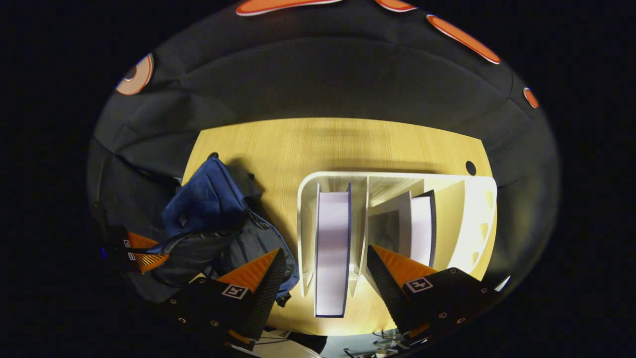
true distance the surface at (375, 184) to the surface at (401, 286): 166 millimeters
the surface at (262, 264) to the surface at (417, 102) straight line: 437 millimeters
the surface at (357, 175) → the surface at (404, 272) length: 130 millimeters
